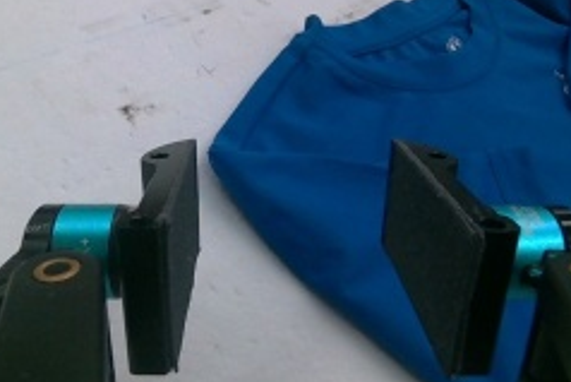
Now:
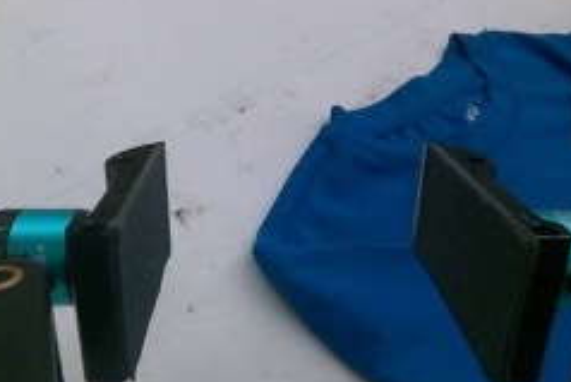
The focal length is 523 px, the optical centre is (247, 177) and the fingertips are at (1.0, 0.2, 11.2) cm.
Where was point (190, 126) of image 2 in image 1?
[147, 20]
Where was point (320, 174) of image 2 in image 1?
[288, 85]
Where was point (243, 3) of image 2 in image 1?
out of view
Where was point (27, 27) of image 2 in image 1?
out of view
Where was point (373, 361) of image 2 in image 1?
[334, 279]
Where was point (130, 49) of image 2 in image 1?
out of view
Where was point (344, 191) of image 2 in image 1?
[313, 103]
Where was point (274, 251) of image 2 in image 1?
[233, 156]
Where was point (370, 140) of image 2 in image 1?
[346, 56]
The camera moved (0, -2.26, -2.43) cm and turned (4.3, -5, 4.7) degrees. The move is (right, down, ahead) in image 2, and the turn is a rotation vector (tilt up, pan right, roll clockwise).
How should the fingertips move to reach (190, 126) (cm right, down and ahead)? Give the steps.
Same point in image 1: (147, 20)
Lens distortion: small
Without the rotation = (147, 20) rotated by (-4.3, 5, -4.7) degrees = (185, 70)
Disparity in y = 70 - 126 = -56 px
Pixels from centre = 70 - 177 = -107 px
Depth = (focal length · move down - pixels from centre · move ahead) / disparity = (523 · (-2.26) - (-107) · (-2.43)) / (-56) = (-1181.98 - 260.01) / (-56) = -1441.99 / (-56) = 25.7 cm
Right of the camera = (x - centre x) · depth / focal length = (190 - 247) · 25.7 / 523 = -2.8 cm
Down from the camera = (y - centre y) · depth / focal length = (126 - 177) · 25.7 / 523 = -2.5 cm
From the fingertips = (right, down, depth) - fingertips = (-2.8, -2.5, 25.7) - (1.0, 0.2, 11.2) = (-3.8, -2.7, 14.5) cm
Would closing now pinch that exact spot? no
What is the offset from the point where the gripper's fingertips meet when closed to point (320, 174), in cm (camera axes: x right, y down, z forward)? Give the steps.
Same point in image 1: (288, 85)
Lens distortion: small
Without the rotation = (288, 85) rotated by (-4.3, 5, -4.7) degrees = (328, 119)
Disparity in y = 119 - 174 = -55 px
Pixels from centre = 119 - 177 = -58 px
Depth = (focal length · move down - pixels from centre · move ahead) / disparity = (523 · (-2.26) - (-58) · (-2.43)) / (-55) = (-1181.98 - 140.94) / (-55) = -1322.92 / (-55) = 24.1 cm
Right of the camera = (x - centre x) · depth / focal length = (320 - 247) · 24.1 / 523 = 3.4 cm
Down from the camera = (y - centre y) · depth / focal length = (174 - 177) · 24.1 / 523 = -0.1 cm
From the fingertips = (right, down, depth) - fingertips = (3.4, -0.1, 24.1) - (1.0, 0.2, 11.2) = (2.4, -0.3, 12.9) cm
Would closing now pinch that exact spot? no
